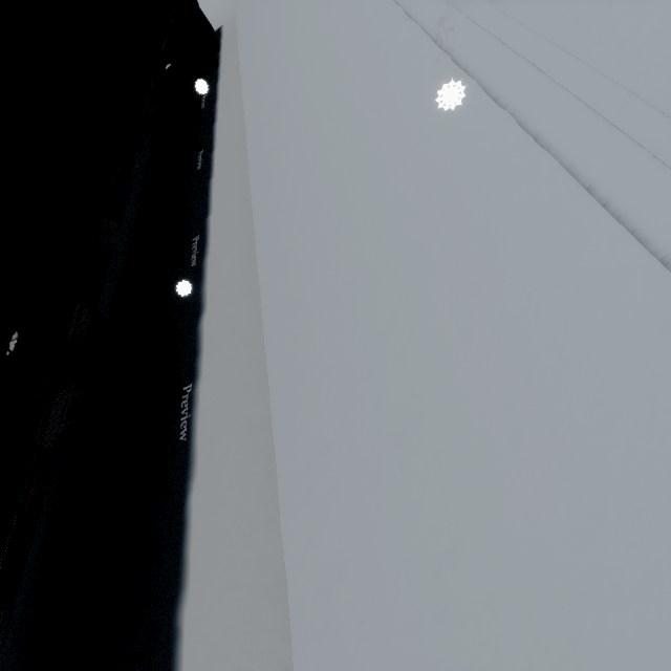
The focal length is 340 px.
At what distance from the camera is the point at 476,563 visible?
5.16 feet

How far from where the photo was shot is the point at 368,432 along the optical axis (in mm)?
2086

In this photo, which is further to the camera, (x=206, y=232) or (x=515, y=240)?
(x=206, y=232)

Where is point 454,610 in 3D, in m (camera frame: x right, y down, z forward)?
(0.54, 1.26, 1.54)

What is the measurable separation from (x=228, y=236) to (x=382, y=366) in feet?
11.5

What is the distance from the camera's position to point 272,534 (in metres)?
2.59

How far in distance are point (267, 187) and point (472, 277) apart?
2737 millimetres

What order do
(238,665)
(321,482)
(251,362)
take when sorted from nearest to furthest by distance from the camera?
(321,482) < (238,665) < (251,362)

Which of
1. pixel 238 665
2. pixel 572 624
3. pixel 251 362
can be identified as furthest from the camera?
pixel 251 362

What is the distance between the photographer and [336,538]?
6.26 feet

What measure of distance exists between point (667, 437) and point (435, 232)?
1.75 metres

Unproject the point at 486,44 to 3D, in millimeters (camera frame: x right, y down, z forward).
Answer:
(1395, -2679, 3090)

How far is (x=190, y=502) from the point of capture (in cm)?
307

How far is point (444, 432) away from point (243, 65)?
7.30m

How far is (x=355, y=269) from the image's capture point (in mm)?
2721

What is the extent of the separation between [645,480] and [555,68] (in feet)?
10.8

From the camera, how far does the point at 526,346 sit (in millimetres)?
1873

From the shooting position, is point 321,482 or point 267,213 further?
point 267,213

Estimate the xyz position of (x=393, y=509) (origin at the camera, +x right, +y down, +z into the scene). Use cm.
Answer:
(32, 95, 183)

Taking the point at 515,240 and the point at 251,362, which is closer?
the point at 515,240

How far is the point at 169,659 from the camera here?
2.54 metres

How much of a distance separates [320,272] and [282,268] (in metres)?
0.45

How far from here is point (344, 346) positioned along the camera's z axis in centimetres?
245
